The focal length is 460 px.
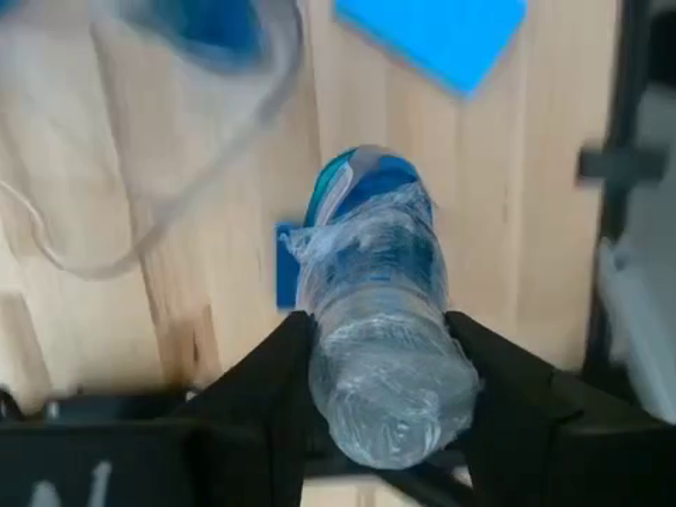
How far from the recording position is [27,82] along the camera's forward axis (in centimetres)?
29.5

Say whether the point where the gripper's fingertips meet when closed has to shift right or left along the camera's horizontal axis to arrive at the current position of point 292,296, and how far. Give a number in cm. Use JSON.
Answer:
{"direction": "left", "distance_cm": 4.4}

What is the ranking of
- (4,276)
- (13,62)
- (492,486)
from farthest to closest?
(4,276) → (13,62) → (492,486)

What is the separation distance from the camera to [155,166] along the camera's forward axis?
0.313m

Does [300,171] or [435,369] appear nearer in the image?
[435,369]

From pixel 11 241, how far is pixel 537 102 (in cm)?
38.1

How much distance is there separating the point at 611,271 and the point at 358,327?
31.2cm

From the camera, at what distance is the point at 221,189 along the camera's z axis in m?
0.318

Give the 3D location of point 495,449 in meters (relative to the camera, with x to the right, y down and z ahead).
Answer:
(0.026, 0.033, 0.076)

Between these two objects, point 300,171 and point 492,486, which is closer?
point 492,486

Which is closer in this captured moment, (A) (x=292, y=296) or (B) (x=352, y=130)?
(B) (x=352, y=130)

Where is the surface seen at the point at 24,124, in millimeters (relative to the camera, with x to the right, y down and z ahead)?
(-209, -86, 303)

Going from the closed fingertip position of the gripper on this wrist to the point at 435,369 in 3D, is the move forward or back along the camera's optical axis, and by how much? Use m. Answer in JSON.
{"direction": "back", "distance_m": 0.029}

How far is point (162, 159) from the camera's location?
1.022 ft

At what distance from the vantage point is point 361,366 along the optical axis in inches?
3.18

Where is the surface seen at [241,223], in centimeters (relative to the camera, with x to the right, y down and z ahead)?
(-6.9, -2.1, 32.5)

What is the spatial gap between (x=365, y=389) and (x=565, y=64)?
302mm

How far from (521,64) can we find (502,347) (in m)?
0.272

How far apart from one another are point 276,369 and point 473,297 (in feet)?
0.966

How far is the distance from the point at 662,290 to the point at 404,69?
26.5 cm

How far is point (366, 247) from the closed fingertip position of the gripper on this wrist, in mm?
22

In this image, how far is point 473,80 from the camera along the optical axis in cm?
28.8

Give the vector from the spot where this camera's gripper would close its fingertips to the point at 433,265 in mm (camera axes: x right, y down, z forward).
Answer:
(14, -17, 8)

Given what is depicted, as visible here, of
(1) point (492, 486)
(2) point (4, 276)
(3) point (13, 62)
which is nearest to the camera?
(1) point (492, 486)

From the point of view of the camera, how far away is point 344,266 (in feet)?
0.362

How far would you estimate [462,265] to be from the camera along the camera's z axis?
0.338 meters

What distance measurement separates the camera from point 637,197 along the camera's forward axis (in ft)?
1.065
